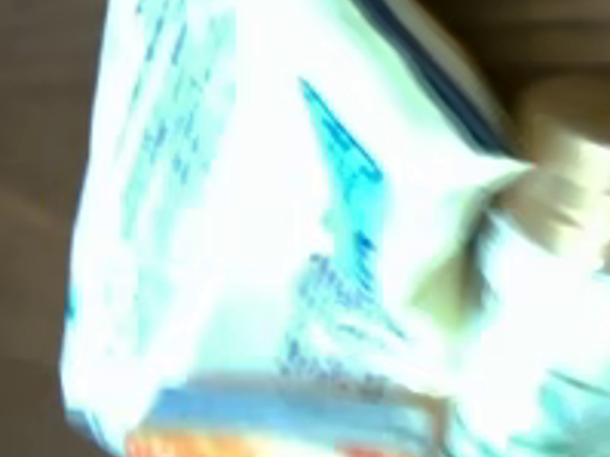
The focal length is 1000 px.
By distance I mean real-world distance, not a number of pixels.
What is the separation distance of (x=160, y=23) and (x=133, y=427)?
10.5 centimetres

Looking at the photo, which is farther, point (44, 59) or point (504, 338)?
point (44, 59)

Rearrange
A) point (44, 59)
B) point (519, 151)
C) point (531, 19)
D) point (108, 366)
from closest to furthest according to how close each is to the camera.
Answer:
point (519, 151)
point (531, 19)
point (108, 366)
point (44, 59)

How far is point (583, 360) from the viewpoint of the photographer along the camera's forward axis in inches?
7.75

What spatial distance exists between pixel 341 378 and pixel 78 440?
202 millimetres

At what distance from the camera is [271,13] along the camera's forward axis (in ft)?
0.72

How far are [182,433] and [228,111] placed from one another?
0.267ft

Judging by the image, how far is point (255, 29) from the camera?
0.747 ft

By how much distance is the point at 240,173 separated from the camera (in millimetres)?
266

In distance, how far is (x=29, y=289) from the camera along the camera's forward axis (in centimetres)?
44.4

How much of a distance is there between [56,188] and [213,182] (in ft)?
0.55

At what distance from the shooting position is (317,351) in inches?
10.51

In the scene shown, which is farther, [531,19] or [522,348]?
[531,19]

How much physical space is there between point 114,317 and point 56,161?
149 mm

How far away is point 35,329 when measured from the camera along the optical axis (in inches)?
17.57

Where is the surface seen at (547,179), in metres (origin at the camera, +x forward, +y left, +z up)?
(0.194, -0.048, 0.010)

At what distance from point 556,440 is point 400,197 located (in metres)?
0.06

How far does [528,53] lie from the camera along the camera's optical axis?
24.9cm

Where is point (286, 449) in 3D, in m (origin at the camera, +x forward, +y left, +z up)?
(0.247, 0.004, -0.054)

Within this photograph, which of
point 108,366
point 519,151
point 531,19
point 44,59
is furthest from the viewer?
point 44,59

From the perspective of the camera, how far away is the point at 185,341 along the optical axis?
10.93 inches

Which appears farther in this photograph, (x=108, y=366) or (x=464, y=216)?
(x=108, y=366)

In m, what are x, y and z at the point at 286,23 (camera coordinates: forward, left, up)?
(0.217, 0.003, 0.042)
